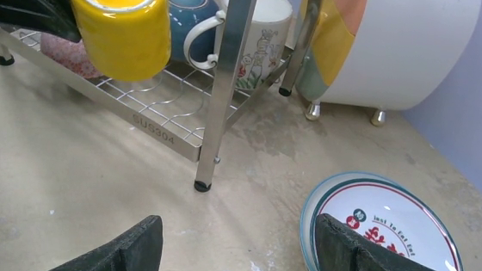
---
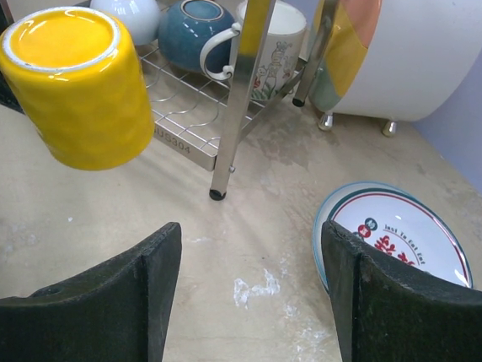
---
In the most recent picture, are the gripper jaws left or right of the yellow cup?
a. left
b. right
b.
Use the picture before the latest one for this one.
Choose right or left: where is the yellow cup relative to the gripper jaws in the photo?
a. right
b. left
b.
